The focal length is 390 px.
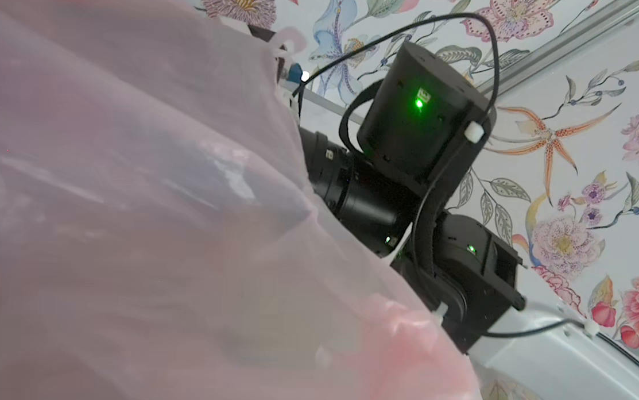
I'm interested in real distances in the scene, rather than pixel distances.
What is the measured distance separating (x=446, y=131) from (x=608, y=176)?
2.031ft

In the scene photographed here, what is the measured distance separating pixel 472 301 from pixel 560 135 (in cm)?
63.0

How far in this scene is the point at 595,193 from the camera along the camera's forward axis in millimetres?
636

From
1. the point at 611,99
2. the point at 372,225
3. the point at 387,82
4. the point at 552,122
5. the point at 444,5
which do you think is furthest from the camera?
the point at 552,122

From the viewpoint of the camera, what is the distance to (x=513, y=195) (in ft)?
2.414

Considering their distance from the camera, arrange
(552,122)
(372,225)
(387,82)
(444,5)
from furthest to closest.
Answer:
(552,122)
(444,5)
(372,225)
(387,82)

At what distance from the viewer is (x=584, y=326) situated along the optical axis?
0.733ft

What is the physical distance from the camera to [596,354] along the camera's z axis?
0.207 metres

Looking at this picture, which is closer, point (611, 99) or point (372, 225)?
point (372, 225)

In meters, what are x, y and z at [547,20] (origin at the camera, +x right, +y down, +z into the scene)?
(0.405, -0.298, 0.651)

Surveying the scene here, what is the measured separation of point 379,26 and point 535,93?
0.360 m

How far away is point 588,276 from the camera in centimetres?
62.5

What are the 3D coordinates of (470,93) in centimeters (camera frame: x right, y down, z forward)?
(8.4, -5.5, 20.9)

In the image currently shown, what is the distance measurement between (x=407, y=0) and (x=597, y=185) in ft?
1.488

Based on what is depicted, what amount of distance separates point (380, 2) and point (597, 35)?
1.401 ft

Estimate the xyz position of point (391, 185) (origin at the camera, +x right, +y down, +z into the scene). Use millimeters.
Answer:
(47, -8, 243)

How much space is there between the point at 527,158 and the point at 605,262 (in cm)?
24.2

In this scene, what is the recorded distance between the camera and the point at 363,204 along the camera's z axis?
23.9cm

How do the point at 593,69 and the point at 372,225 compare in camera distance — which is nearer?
the point at 372,225

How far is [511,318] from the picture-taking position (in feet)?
0.692

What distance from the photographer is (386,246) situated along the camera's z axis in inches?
9.84

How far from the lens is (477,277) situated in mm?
211

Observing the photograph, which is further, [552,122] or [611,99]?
[552,122]
